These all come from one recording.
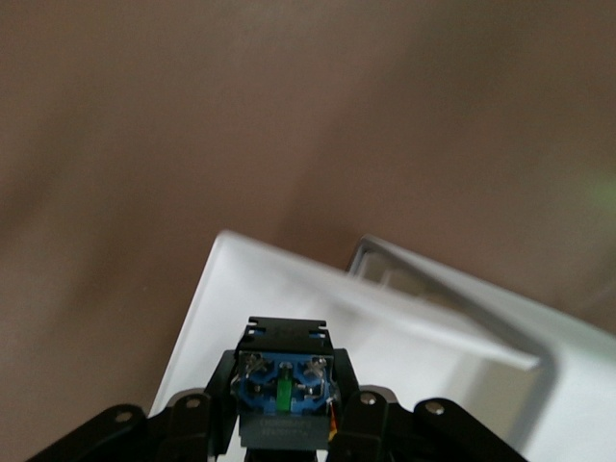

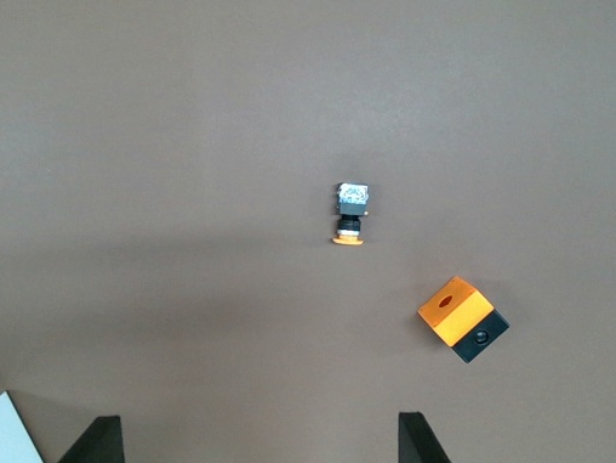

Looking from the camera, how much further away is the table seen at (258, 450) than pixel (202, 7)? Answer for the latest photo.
Roughly 0.093 meters
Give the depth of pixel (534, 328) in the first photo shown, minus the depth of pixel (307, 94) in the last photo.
-0.377 meters
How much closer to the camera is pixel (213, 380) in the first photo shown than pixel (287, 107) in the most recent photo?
0.469 meters
